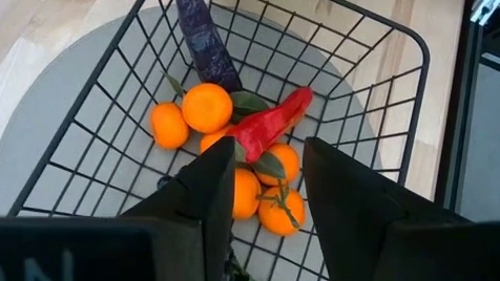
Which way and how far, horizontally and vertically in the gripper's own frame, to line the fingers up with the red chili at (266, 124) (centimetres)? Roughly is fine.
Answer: 1 cm to the right / 7 cm down.
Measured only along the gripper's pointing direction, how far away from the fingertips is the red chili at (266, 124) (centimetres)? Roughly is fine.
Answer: Approximately 18 cm.
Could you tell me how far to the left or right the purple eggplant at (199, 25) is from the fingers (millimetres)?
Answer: 46 mm to the left.
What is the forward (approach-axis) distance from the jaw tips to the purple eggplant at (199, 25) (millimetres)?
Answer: Approximately 210 mm.
